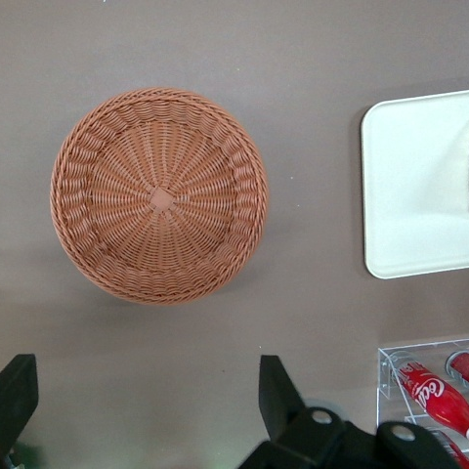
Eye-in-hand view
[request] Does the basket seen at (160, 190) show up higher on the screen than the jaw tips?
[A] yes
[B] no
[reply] [A]
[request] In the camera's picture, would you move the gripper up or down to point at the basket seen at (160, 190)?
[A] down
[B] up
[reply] [B]
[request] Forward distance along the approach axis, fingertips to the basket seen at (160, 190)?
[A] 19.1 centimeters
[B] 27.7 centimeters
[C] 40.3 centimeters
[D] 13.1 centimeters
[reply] [C]
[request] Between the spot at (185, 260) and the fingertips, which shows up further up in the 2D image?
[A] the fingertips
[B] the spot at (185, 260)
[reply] [B]
